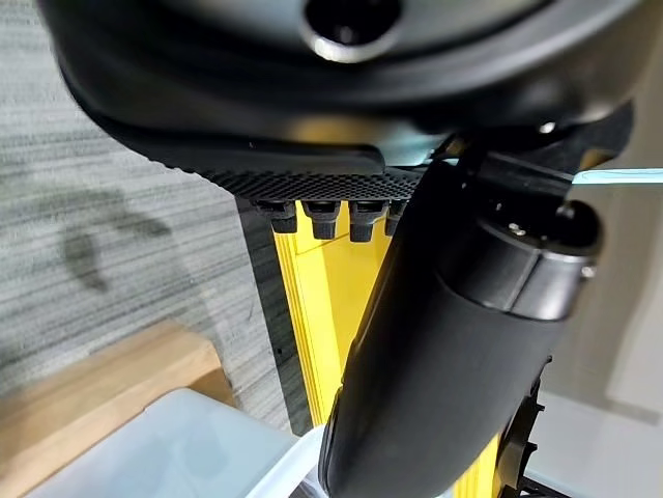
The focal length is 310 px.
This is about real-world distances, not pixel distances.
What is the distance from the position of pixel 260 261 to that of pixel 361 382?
0.789m

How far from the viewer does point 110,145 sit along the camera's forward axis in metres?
0.560

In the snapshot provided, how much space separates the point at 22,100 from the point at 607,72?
711 mm

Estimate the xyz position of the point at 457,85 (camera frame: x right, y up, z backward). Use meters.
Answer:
(0.017, 0.027, -0.048)

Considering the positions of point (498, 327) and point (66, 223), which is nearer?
point (498, 327)

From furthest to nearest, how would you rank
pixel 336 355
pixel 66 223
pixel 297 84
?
pixel 336 355 → pixel 66 223 → pixel 297 84

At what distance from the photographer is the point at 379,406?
0.275 ft

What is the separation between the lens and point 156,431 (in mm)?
435

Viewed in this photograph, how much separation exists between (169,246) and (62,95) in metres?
0.298

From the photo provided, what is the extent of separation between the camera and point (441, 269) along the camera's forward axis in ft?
0.216

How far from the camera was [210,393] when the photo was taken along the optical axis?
0.579 metres

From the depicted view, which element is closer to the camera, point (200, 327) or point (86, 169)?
point (86, 169)

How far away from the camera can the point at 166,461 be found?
1.271 feet

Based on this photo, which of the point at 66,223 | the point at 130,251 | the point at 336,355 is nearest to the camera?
the point at 66,223

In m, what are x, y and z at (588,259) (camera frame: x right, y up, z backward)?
(0.046, 0.000, -0.059)

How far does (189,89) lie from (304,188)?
47 millimetres

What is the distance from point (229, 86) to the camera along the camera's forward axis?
50 mm

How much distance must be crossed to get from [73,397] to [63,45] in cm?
61.6

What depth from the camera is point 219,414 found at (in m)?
0.438

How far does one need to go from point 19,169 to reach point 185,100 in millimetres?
652

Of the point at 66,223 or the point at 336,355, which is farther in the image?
the point at 336,355

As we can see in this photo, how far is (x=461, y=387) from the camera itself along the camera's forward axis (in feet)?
0.241

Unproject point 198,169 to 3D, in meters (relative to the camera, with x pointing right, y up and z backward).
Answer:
(-0.035, 0.022, -0.075)
